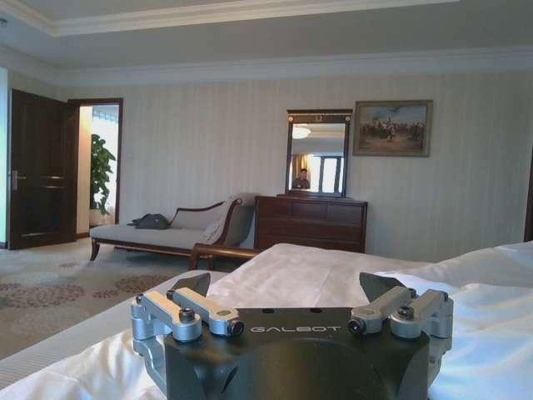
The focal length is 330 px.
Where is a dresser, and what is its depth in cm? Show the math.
Location: (322, 222)
Edge pixels: (255, 222), (365, 224)
Apparent span = √((365 - 255)² + (224 - 222)²) = 110 px
Physical span ≈ 110.1 cm
Distance = focal length × physical span / apparent span = 330 × 110.1 / 110 = 330.3 cm
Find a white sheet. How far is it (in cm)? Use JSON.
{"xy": [487, 364], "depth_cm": 37.4}
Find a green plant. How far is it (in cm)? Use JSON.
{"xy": [101, 156], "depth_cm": 510.1}
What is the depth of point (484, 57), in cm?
322.1
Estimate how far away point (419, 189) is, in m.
3.417
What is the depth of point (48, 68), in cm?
427.5
